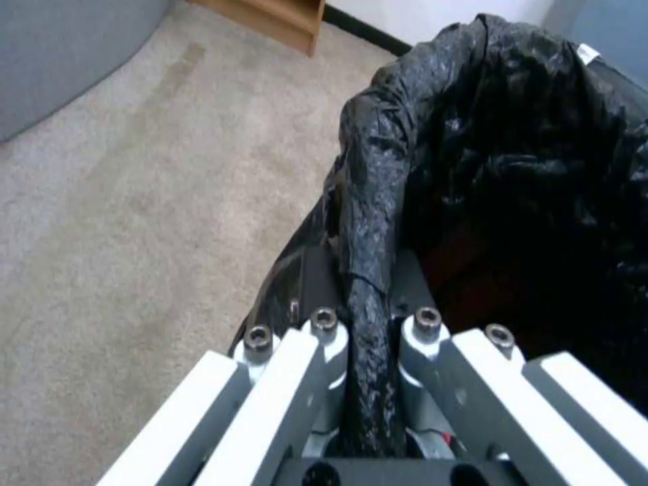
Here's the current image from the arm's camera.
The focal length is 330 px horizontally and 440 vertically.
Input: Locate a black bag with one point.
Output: (372, 202)
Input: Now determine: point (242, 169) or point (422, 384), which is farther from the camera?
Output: point (242, 169)
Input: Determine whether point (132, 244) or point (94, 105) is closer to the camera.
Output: point (132, 244)
